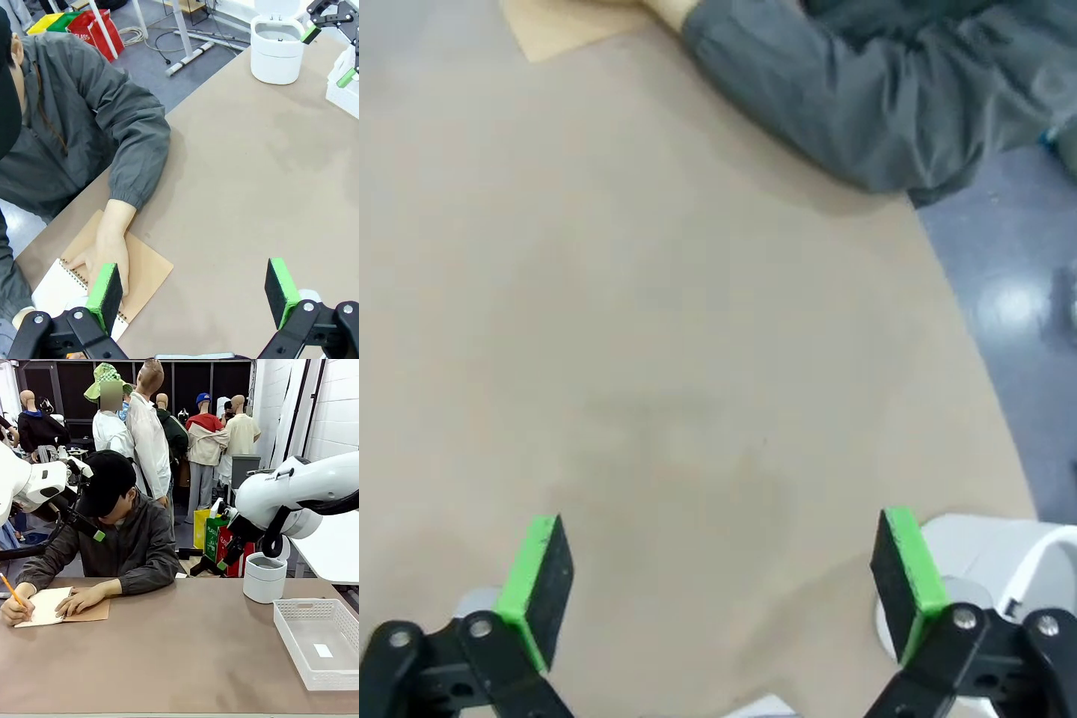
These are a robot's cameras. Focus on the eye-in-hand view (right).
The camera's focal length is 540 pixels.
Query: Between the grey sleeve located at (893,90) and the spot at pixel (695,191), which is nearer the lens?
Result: the grey sleeve located at (893,90)
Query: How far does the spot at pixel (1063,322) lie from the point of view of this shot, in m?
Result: about 1.554 meters
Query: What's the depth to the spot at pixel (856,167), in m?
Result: about 0.391 meters
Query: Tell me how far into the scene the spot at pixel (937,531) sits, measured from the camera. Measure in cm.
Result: about 36.2 centimeters
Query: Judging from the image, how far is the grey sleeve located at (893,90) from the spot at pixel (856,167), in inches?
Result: about 2.7 inches
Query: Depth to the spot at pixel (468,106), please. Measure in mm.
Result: about 382 millimeters
